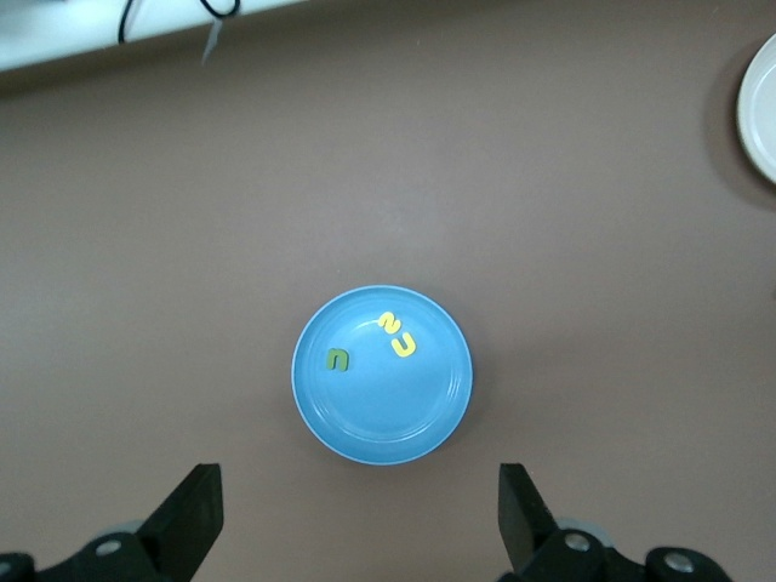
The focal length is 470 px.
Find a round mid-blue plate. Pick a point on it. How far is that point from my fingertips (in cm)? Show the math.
Where the fingertips would meet: at (362, 474), depth ≈ 16.4 cm
Round mid-blue plate: at (381, 369), depth ≈ 53.0 cm
Forward = object depth − fingertip depth = 53.0 − 16.4 = 36.6 cm
Right of the fingertips ≈ -0.1 cm
Down from the fingertips ≈ 2.0 cm
Straight-line distance = √(forward² + right² + down²) = √(36.6² + (-0.1)² + 2.0²) = 36.7 cm
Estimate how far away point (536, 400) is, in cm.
53.0
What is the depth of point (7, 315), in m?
0.55
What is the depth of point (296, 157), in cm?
53.2
